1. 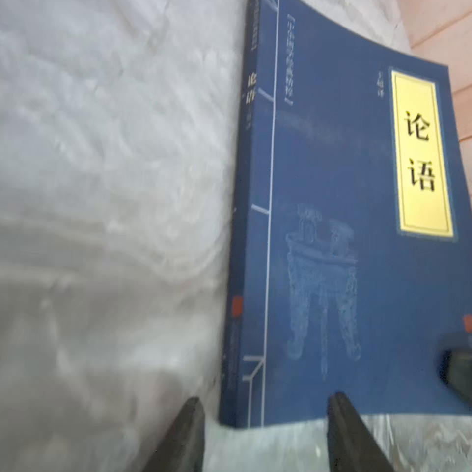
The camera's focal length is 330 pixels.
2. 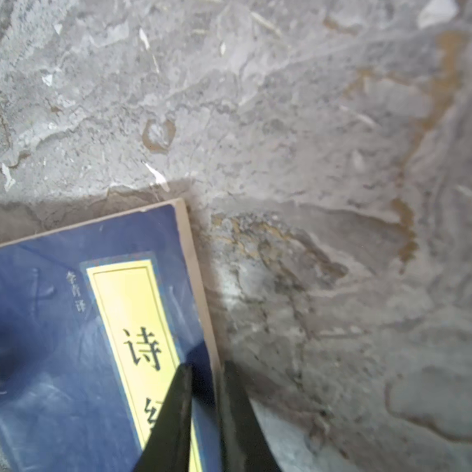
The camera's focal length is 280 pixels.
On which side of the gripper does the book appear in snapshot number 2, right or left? Left.
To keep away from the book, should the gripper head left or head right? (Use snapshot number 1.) Left.
